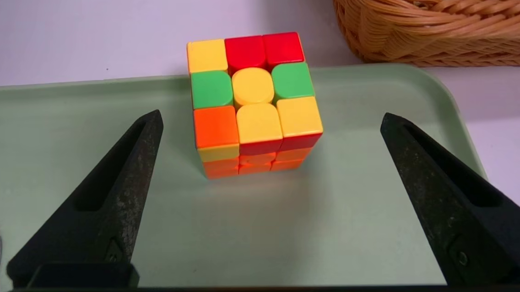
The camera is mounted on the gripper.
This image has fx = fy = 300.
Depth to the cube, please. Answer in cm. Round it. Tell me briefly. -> About 13 centimeters.
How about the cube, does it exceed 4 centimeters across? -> No
